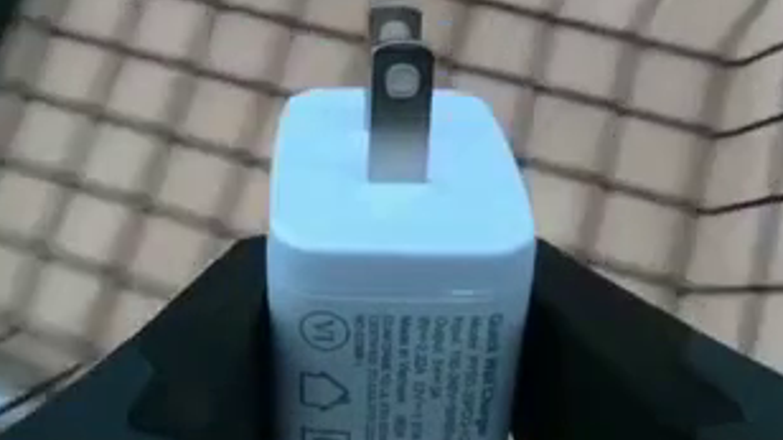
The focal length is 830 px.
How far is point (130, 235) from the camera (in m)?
0.285
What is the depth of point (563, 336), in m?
0.079
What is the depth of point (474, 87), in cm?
28.0
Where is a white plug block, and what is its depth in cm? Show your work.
Position in the image: (397, 283)
Opposite edges: (268, 284), (532, 284)
Size in pixels = 532 - 268 = 264 px
Actual size ≈ 2.6 cm
Depth = focal length * actual size / size in pixels = 830 * 2.6 / 264 = 8.2 cm
